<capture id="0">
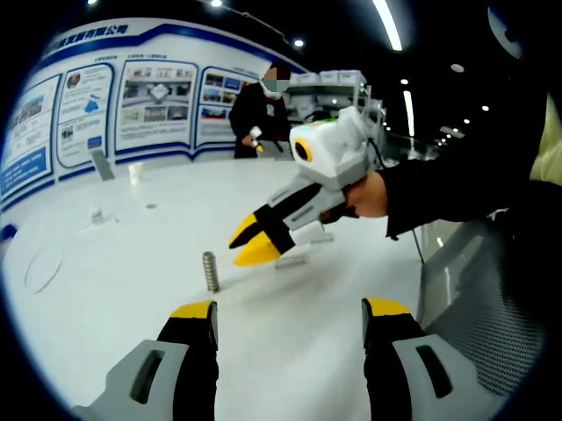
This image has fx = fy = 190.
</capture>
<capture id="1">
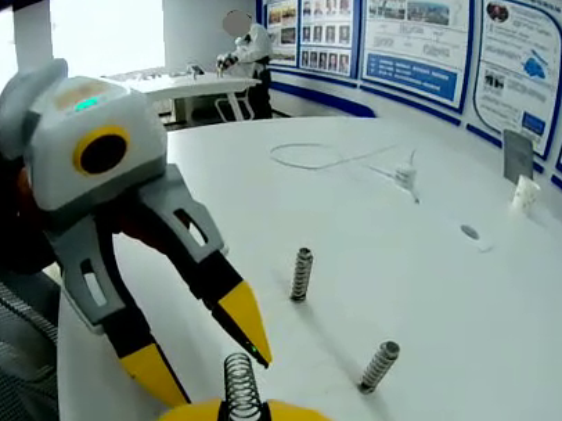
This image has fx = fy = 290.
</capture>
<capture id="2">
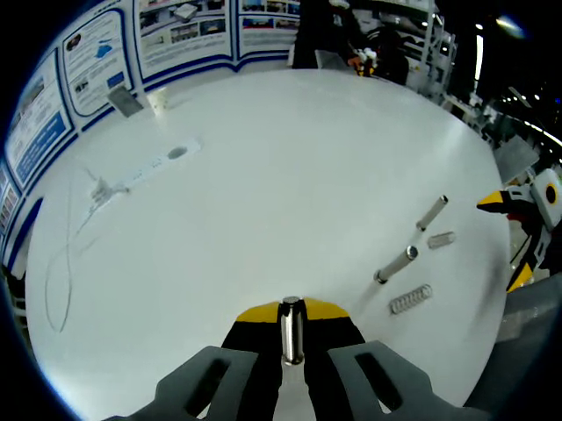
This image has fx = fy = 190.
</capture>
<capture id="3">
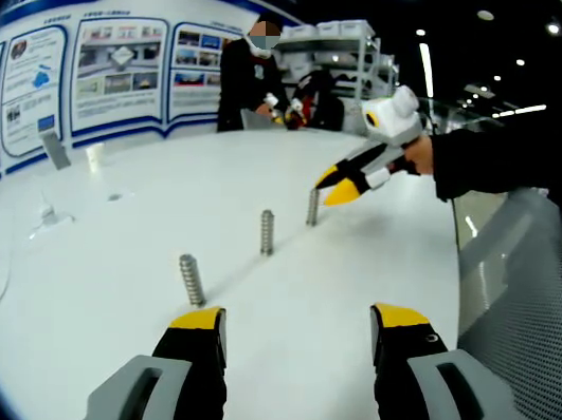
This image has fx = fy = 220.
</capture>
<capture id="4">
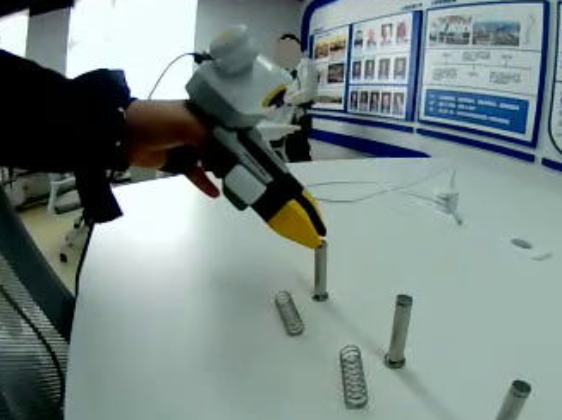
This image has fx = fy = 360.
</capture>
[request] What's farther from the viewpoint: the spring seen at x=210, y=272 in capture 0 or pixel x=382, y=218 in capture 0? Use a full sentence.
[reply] Seen from the camera, of the spring seen at x=210, y=272 in capture 0 and pixel x=382, y=218 in capture 0 the further one is pixel x=382, y=218 in capture 0.
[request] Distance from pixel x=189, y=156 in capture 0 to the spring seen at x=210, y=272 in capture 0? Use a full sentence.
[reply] Measured point to point, the spring seen at x=210, y=272 in capture 0 and pixel x=189, y=156 in capture 0 are 225.3 cm apart.
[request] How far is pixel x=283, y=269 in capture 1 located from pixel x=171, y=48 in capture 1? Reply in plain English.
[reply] Straight-line distance, pixel x=283, y=269 in capture 1 to pixel x=171, y=48 in capture 1: 462.8 cm.
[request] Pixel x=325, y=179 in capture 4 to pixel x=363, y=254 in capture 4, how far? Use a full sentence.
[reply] The real-world distance between pixel x=325, y=179 in capture 4 and pixel x=363, y=254 in capture 4 is approximately 43.0 cm.
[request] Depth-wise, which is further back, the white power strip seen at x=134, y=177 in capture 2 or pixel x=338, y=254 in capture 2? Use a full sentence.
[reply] Measured from the camera, the farther of the white power strip seen at x=134, y=177 in capture 2 and pixel x=338, y=254 in capture 2 is the white power strip seen at x=134, y=177 in capture 2.
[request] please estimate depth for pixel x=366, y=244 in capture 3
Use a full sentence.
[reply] From the lens, pixel x=366, y=244 in capture 3 is about 30.5 cm away.
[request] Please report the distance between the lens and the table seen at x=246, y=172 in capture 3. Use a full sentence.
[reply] The estimated depth of the table seen at x=246, y=172 in capture 3 from the camera is 57.2 cm.
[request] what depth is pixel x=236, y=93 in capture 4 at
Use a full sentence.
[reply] Looking through the camera, pixel x=236, y=93 in capture 4 is about 27.9 cm away.
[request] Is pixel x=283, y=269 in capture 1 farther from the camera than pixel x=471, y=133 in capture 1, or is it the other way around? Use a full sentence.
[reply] Comparing pixel x=283, y=269 in capture 1 with pixel x=471, y=133 in capture 1, the object at greater depth is pixel x=471, y=133 in capture 1.
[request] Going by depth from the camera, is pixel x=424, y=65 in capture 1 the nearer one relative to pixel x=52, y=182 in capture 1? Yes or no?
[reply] no
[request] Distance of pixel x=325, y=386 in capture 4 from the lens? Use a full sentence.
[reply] Pixel x=325, y=386 in capture 4 has a depth from the camera of 22.5 cm.
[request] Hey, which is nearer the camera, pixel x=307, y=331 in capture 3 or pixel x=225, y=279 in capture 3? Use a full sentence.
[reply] In the depth comparison of pixel x=307, y=331 in capture 3 and pixel x=225, y=279 in capture 3, the closer one is pixel x=307, y=331 in capture 3.
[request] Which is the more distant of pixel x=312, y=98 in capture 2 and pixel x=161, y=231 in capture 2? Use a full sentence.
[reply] Between pixel x=312, y=98 in capture 2 and pixel x=161, y=231 in capture 2, the object deeper in the scene is pixel x=312, y=98 in capture 2.
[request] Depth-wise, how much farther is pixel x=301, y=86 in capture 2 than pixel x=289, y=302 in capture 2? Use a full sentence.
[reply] Taking pixel x=289, y=302 in capture 2 as the reference, pixel x=301, y=86 in capture 2 is farther away by 43.8 cm.
